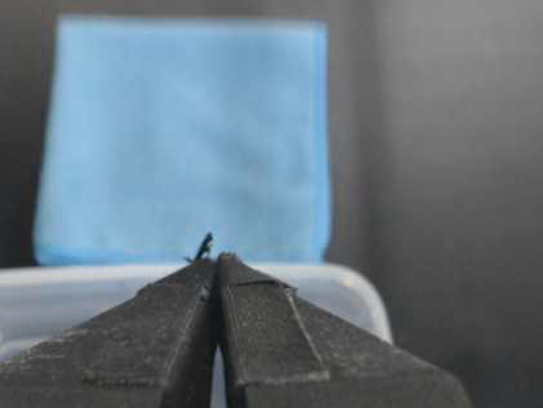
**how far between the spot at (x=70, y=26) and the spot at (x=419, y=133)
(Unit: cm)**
21.0 cm

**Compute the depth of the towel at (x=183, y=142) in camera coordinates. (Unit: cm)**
44.5 cm

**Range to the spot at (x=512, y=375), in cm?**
40.7 cm

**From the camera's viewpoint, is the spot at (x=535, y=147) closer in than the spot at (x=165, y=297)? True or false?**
false

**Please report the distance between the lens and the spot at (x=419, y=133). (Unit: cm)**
46.4 cm

